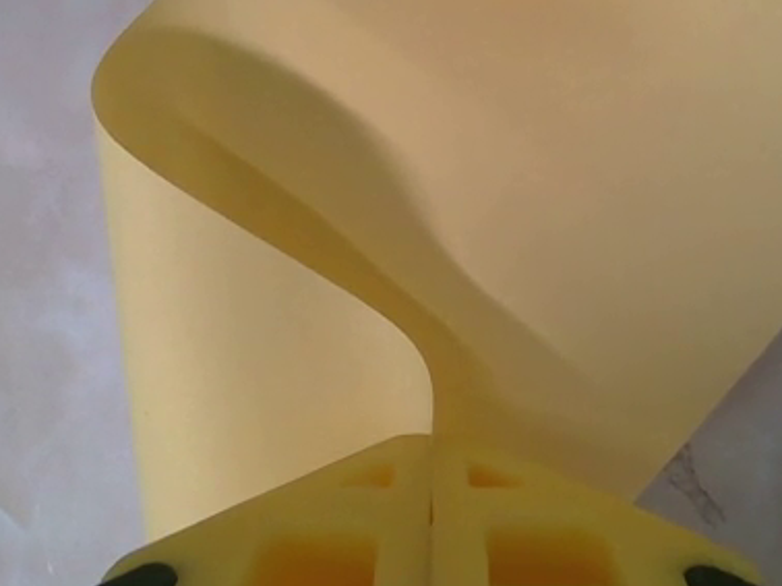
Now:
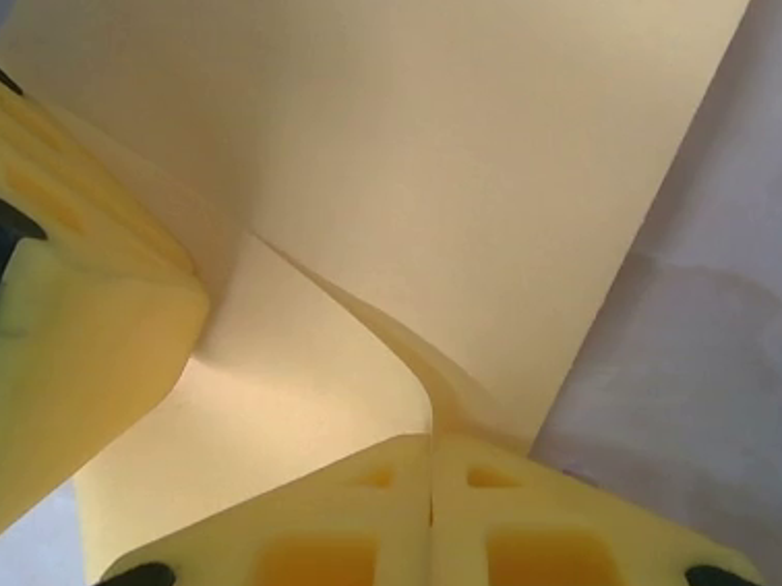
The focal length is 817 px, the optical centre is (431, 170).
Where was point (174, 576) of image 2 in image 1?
on the gripper
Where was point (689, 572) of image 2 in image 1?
on the gripper
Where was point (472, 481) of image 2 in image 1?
on the gripper
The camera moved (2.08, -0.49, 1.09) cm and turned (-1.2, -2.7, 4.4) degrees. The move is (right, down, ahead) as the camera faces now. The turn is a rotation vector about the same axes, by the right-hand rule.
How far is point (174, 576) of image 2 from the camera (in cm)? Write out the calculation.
Same point in image 1: it moves with the camera, so can't triangulate
Depth by eye ~ 6.2 cm
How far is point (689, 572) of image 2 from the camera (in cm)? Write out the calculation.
Same point in image 1: it moves with the camera, so can't triangulate
Depth by eye ~ 6.2 cm
